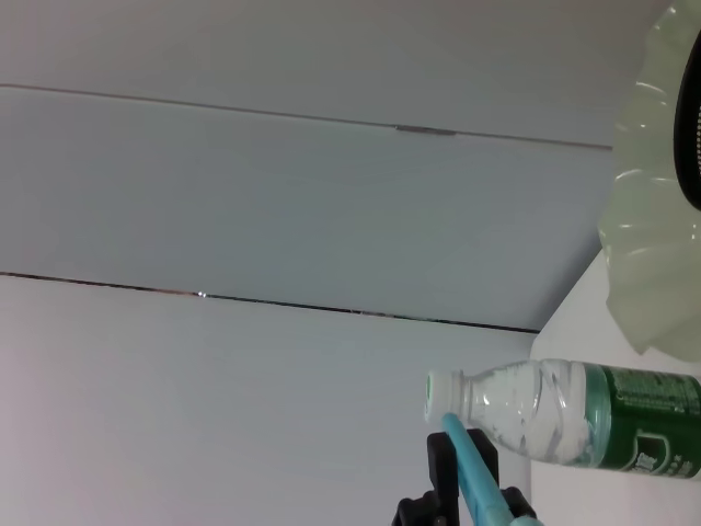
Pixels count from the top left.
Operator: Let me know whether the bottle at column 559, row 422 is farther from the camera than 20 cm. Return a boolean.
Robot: True
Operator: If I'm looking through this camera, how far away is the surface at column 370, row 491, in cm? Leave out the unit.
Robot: 80.1
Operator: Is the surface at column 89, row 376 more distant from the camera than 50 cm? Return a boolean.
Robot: True
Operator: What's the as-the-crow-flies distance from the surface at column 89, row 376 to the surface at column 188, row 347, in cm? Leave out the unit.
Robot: 12.6
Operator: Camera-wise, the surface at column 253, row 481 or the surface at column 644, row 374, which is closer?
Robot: surface at column 644, row 374
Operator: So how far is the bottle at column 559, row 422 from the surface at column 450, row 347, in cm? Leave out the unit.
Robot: 51.0
